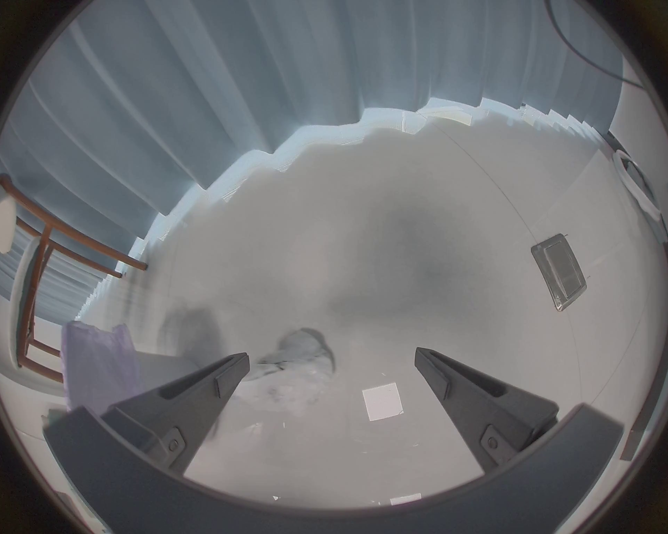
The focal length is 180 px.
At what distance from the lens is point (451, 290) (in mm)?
198

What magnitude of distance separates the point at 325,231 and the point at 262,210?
163 mm

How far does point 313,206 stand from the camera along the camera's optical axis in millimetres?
320

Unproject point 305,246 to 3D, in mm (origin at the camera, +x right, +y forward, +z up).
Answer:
(-46, 293, 33)

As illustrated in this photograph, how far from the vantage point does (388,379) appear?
0.181 meters

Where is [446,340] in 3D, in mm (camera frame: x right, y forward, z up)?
(127, 178, -83)

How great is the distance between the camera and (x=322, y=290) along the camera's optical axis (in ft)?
0.841

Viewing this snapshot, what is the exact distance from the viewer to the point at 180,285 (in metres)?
0.347

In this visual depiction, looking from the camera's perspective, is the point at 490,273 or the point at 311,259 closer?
the point at 490,273

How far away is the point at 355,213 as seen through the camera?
28.9 cm

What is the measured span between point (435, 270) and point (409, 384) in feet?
0.467

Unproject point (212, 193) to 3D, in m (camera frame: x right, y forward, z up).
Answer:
(-0.344, 0.437, 0.209)

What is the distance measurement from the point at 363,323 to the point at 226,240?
327 millimetres

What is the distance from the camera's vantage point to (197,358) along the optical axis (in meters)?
0.269

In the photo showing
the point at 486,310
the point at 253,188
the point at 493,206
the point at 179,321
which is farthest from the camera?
the point at 253,188

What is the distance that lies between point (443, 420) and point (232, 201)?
0.567 metres

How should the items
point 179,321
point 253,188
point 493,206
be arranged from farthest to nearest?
point 253,188, point 179,321, point 493,206

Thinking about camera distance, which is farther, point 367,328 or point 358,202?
point 358,202

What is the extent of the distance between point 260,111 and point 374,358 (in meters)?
0.506

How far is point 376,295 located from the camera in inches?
9.04

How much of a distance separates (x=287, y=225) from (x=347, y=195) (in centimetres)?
12.1

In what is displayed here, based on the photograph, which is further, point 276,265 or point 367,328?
point 276,265

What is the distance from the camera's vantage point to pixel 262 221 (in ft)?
1.134
